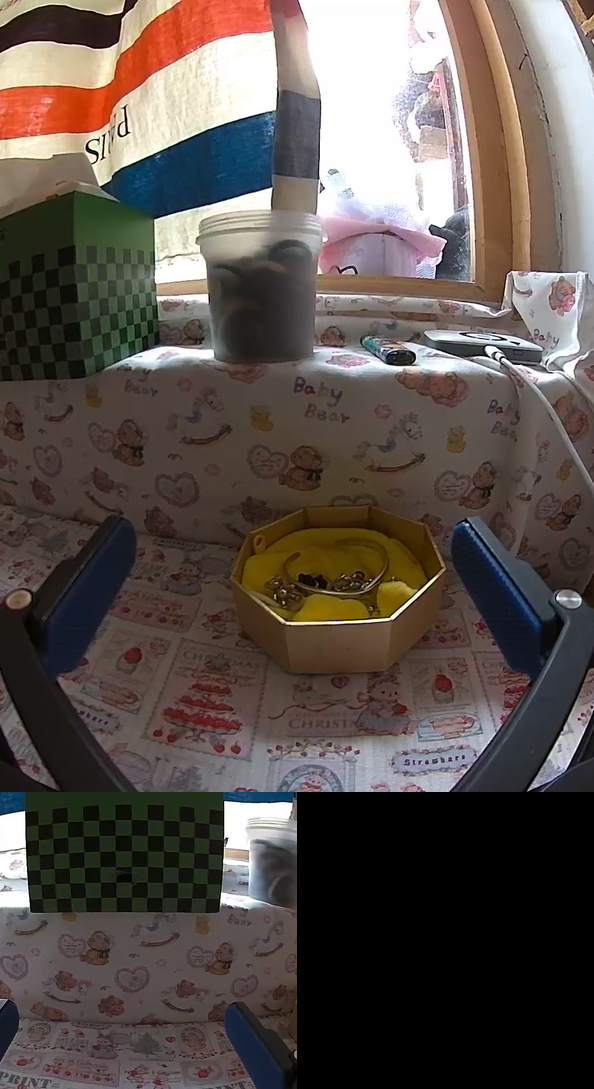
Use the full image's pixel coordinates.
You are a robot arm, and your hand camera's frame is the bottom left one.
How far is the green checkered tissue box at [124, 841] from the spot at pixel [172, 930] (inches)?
3.9 in
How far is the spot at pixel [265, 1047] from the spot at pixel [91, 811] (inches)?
7.7 in
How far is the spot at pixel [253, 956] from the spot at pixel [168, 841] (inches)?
6.3 in
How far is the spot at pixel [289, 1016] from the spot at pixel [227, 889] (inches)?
8.0 in
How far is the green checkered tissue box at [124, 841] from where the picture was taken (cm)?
18.8 cm
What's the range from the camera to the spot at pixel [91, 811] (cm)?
17.6 cm
